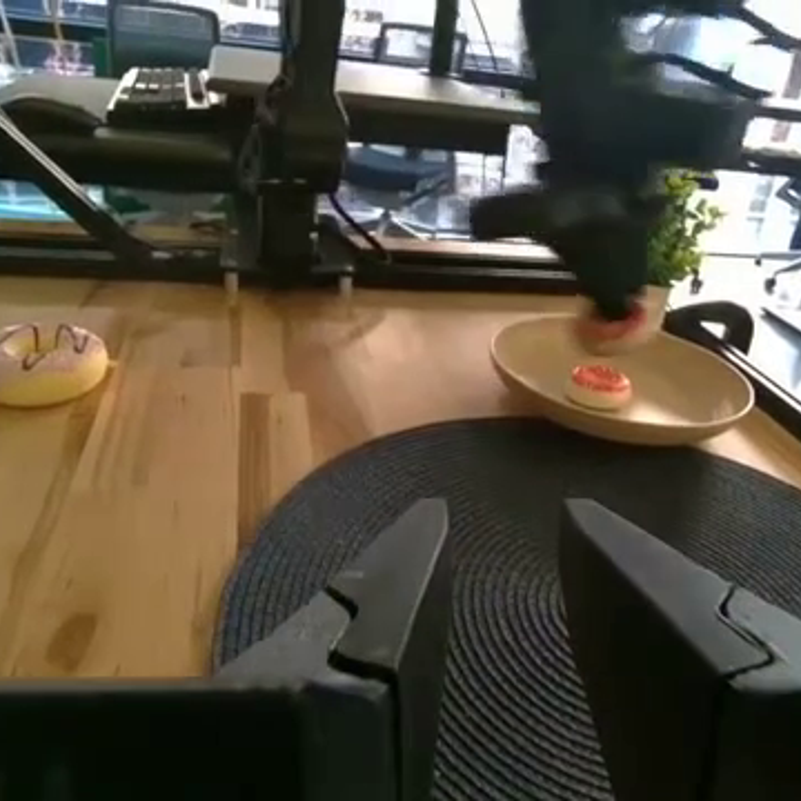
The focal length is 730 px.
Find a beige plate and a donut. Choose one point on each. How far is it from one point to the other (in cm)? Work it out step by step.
Beige plate: pixel (693, 397), depth ≈ 55.7 cm
Donut: pixel (36, 366), depth ≈ 45.0 cm
Difference in the image plane ≈ 44.7 cm
Depth difference = 55.7 − 45.0 = 10.7 cm
Straight-line distance = √(difference in the image plane² + depth difference²) = √(44.7² + 10.7²) = 46.0 cm
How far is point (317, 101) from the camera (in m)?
0.614
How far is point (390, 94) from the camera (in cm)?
102.8
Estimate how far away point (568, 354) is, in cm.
58.7
